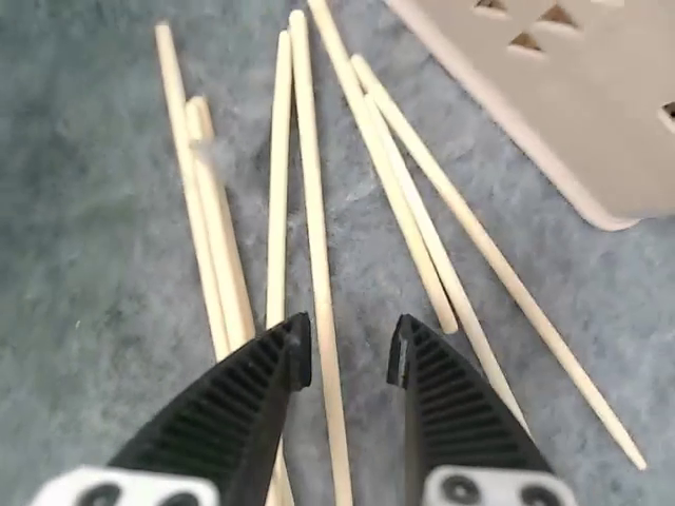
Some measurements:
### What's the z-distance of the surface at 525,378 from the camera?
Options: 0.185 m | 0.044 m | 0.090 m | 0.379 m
0.185 m

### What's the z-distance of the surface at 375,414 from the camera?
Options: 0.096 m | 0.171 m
0.171 m

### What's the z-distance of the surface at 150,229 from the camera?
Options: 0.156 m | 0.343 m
0.156 m

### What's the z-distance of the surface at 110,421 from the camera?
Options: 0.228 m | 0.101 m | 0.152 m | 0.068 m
0.152 m

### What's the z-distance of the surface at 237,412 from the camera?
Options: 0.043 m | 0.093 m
0.093 m

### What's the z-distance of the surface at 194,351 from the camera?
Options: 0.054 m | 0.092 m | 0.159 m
0.159 m

